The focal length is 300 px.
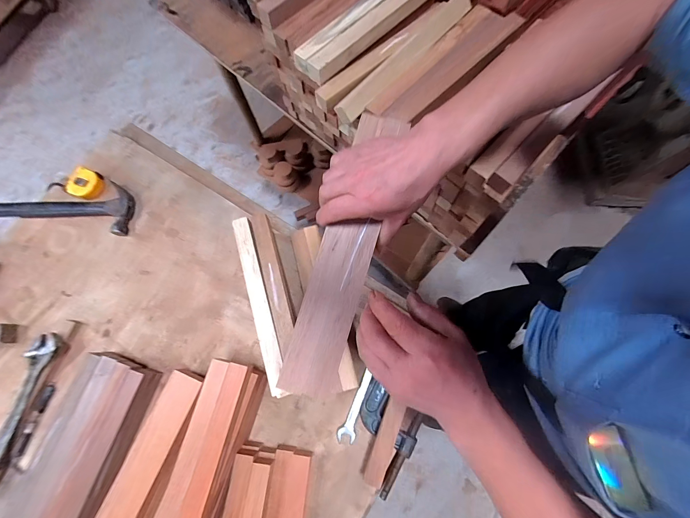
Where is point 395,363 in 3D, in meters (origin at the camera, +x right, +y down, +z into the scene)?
(0.045, 0.092, 0.261)

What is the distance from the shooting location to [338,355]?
0.324 meters

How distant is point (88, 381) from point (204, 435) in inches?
10.50

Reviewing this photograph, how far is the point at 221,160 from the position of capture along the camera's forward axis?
1568mm

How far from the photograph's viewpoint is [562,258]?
51.0cm

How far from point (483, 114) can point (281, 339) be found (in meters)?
0.424

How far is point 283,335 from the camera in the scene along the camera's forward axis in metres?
0.503

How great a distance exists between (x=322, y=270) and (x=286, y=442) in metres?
0.383

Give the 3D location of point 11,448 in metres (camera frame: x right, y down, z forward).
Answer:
(-0.600, 0.340, 0.535)

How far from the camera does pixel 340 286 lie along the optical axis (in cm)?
33.0

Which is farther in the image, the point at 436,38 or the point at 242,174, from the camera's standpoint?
the point at 242,174

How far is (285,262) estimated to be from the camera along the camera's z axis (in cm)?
63.9

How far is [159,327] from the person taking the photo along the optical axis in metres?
0.609

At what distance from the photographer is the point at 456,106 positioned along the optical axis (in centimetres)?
29.2

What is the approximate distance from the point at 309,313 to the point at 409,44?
1.700 feet

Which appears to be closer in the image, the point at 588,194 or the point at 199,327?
the point at 199,327

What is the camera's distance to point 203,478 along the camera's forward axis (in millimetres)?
435

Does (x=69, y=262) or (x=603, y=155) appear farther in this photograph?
(x=603, y=155)

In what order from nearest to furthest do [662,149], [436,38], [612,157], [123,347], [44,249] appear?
1. [436,38]
2. [123,347]
3. [44,249]
4. [662,149]
5. [612,157]

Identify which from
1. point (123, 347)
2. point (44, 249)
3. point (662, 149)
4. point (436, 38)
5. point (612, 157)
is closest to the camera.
point (436, 38)

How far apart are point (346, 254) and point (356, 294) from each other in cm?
4.6

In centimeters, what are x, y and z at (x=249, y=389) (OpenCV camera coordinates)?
(-15.6, 21.3, 48.5)

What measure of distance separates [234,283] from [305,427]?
31.3 centimetres
